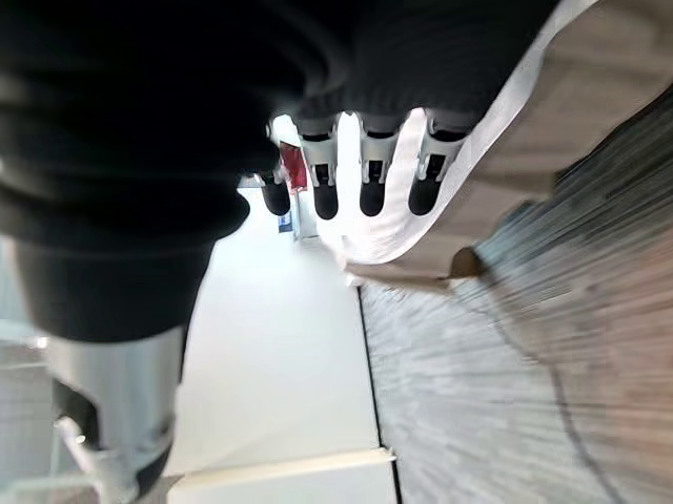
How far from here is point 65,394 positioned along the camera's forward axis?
0.07 metres

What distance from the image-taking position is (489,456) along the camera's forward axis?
1246 mm

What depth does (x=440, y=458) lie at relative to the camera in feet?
5.46

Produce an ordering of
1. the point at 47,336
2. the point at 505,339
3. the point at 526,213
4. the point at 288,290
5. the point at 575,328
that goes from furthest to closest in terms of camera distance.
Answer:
the point at 288,290, the point at 505,339, the point at 526,213, the point at 575,328, the point at 47,336

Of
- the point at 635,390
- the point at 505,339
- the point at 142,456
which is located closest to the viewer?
the point at 142,456

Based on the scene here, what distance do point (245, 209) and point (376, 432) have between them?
2.72 metres

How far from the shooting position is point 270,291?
2745 mm

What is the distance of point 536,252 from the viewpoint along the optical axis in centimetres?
92.7

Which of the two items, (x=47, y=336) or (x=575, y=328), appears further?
(x=575, y=328)

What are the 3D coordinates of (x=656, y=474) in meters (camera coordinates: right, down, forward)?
(0.689, 0.424, 0.661)

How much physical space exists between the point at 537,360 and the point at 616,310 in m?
0.30

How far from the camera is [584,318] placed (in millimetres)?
807

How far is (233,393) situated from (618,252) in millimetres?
2407

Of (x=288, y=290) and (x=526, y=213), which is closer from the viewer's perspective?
(x=526, y=213)

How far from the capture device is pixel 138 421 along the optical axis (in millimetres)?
82

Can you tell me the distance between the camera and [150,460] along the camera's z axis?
0.09 metres

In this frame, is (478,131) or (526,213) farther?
(526,213)

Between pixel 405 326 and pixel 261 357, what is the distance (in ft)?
4.00

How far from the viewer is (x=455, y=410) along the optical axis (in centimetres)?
145.1

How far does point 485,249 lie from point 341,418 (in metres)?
1.83

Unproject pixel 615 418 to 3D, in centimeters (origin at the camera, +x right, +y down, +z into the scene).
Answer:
(67.0, 34.3, 74.9)

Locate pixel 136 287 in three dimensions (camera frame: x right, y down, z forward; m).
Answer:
(-0.036, 0.004, 0.065)

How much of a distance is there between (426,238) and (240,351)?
2139 mm
